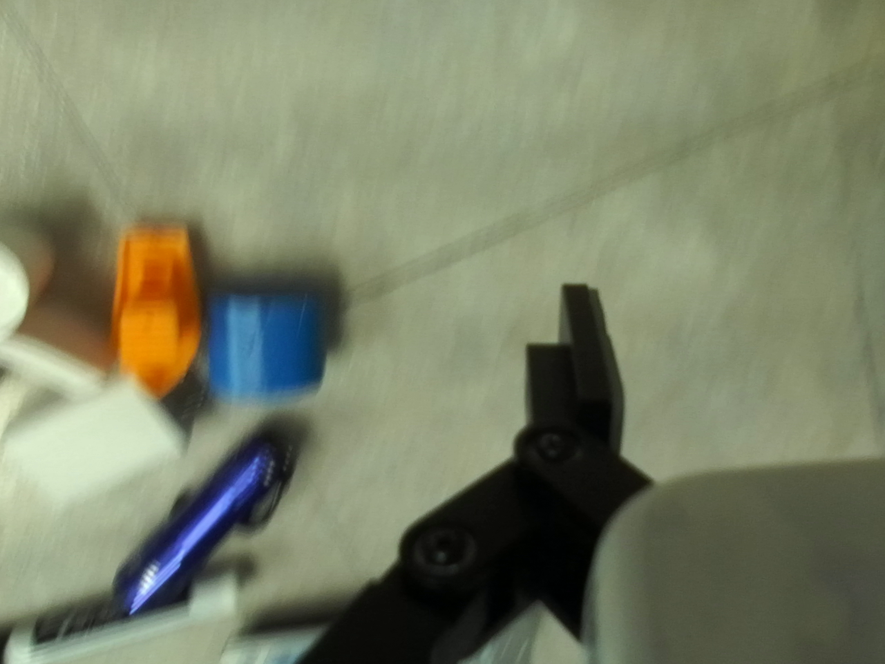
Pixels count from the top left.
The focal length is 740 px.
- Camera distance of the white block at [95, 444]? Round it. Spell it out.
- twenty-eight centimetres
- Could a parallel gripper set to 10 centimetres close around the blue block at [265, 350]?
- yes
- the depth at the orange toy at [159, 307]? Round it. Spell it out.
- twenty-six centimetres
